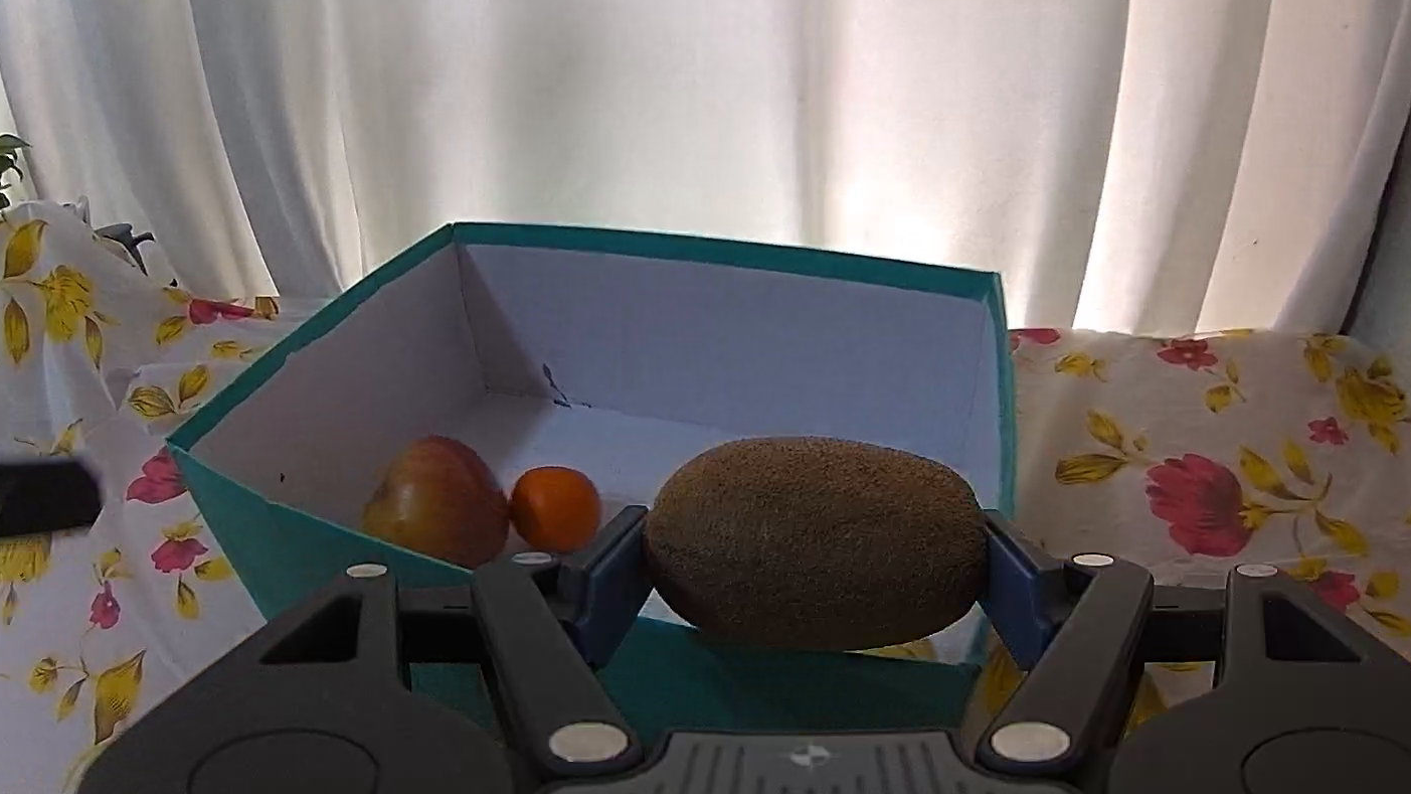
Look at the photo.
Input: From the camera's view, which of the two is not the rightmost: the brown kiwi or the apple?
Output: the apple
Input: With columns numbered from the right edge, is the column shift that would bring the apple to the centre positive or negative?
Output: negative
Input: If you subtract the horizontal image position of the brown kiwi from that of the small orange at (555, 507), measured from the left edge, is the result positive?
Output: no
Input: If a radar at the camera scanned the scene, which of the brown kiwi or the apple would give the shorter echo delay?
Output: the brown kiwi
